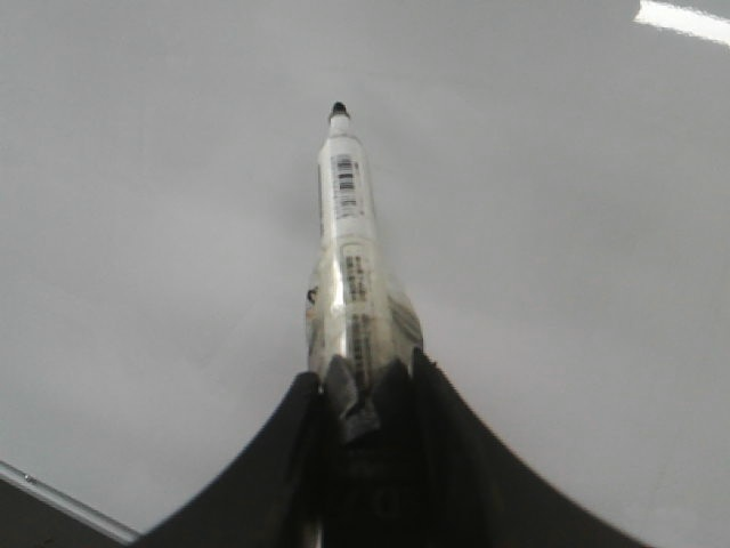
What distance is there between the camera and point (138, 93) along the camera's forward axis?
25.7cm

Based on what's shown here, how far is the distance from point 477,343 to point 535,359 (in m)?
0.025

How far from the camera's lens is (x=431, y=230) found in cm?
23.5

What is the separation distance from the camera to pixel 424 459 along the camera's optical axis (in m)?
0.082

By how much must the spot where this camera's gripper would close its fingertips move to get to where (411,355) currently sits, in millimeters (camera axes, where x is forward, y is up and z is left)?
(8, 11, -8)

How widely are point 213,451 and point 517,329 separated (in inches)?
7.78

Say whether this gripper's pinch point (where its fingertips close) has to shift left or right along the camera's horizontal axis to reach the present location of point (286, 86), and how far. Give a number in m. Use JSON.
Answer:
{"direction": "left", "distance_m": 0.034}

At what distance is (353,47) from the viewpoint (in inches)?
8.61

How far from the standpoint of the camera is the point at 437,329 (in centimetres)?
25.2

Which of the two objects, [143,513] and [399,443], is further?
[143,513]

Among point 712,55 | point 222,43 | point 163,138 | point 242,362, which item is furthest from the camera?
point 242,362

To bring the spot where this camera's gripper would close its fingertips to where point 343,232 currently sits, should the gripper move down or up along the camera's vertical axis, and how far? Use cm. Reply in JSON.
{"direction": "up", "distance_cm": 3.8}

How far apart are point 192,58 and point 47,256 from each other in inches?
5.88

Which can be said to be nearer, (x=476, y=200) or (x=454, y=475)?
(x=454, y=475)

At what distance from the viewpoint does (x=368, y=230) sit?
0.130 metres

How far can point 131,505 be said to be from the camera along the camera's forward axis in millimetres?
380

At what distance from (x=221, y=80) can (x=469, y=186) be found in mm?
115

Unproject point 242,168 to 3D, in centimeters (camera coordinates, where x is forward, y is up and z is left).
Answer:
(25.5, 4.2, 5.4)

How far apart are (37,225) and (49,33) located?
10.3 cm

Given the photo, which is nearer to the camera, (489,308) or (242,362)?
(489,308)

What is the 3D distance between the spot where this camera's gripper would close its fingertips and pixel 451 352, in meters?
0.143

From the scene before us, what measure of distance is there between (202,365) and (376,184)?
0.149m

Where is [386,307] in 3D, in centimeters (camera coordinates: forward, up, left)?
(11.9, -1.0, -0.5)

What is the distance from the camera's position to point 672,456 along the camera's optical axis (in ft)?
0.772

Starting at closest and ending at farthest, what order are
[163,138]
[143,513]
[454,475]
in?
[454,475]
[163,138]
[143,513]

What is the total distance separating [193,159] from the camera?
26.2cm

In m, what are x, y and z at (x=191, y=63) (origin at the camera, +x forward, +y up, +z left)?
(0.244, 0.085, 0.074)
